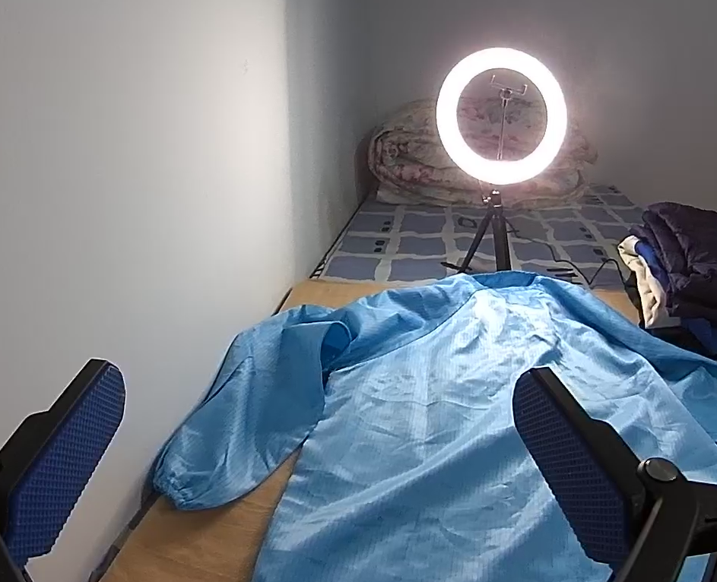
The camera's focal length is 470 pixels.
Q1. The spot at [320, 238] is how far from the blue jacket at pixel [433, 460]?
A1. My estimate is 0.693 metres.

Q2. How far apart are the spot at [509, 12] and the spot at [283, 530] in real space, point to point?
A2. About 1.773 metres apart.

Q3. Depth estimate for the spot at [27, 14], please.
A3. 0.236 metres.

